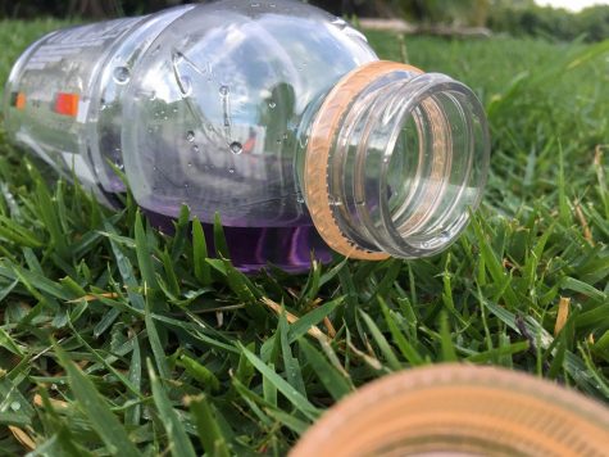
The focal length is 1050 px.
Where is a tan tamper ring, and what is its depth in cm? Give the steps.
Location: (322, 153)
Edges: (325, 240), (353, 71)
Span in the image = sqrt((353 - 325)^2 + (240 - 71)^2) = 171 px
Actual span: about 3.6 cm
Depth = focal length * actual span / span in the image = 1050 * 3.6 / 171 = 22.1 cm
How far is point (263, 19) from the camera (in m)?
0.249
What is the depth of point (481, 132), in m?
0.240
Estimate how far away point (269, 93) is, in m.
0.236
